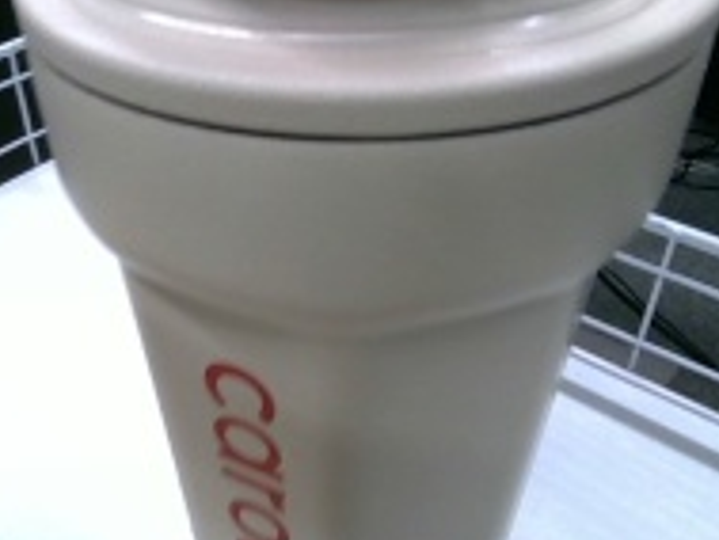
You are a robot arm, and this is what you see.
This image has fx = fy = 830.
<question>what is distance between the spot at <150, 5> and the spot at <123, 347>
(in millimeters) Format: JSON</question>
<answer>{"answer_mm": 175}</answer>
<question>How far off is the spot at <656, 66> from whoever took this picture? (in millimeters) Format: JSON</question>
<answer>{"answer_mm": 89}</answer>
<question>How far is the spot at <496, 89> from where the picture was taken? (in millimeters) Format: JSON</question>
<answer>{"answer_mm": 82}</answer>
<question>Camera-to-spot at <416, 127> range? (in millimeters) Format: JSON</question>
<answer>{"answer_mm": 83}</answer>
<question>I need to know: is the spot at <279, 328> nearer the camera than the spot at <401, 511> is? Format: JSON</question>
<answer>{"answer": true}</answer>
